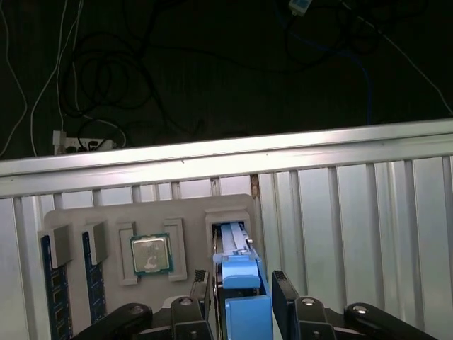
open gripper how much for the square silver processor chip? [millimeters]
Answer: Approximately 35 millimetres.
Please identify which of the flat disk and the square silver processor chip is nearest the camera.
Answer: The flat disk.
How far is the square silver processor chip near (149, 256) from the flat disk near (243, 314)? [millimeters]
Answer: Approximately 163 millimetres.
